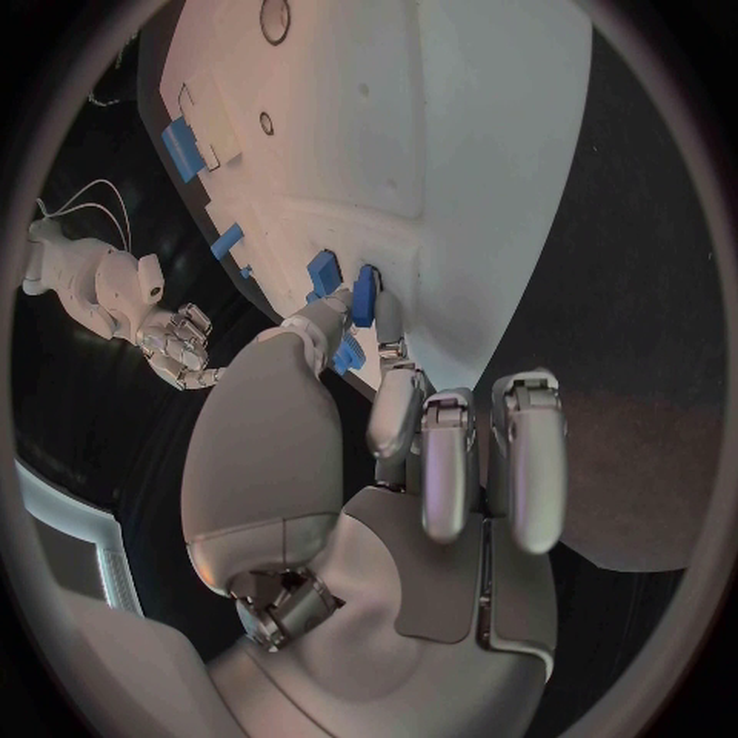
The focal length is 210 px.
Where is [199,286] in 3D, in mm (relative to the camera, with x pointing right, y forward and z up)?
(-702, 666, 275)

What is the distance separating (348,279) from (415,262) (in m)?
0.054

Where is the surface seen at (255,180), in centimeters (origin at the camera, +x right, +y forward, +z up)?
(-9.5, 13.1, 12.5)

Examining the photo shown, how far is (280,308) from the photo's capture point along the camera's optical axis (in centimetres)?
33.1

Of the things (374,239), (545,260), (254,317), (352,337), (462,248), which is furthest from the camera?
(254,317)

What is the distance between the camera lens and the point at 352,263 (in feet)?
0.403

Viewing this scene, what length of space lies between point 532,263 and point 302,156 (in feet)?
0.383

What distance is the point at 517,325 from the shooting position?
89 mm

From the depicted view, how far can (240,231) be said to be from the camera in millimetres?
184

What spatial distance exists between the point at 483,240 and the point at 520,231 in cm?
1.6

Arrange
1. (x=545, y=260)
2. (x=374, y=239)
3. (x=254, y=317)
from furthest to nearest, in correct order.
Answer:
1. (x=254, y=317)
2. (x=374, y=239)
3. (x=545, y=260)

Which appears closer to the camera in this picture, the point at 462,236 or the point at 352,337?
the point at 462,236

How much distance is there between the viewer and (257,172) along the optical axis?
0.405 feet

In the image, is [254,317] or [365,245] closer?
[365,245]

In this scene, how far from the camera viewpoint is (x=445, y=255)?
0.089 metres

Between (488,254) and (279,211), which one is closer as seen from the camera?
(488,254)

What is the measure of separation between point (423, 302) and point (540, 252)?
6.8cm

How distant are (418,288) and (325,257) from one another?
6.2cm

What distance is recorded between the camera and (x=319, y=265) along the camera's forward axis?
0.412ft

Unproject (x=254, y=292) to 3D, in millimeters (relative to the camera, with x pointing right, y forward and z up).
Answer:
(-264, 424, 141)

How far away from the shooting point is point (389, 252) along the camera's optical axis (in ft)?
0.327

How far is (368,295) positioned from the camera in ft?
0.368

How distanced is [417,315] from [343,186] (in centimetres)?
7.4
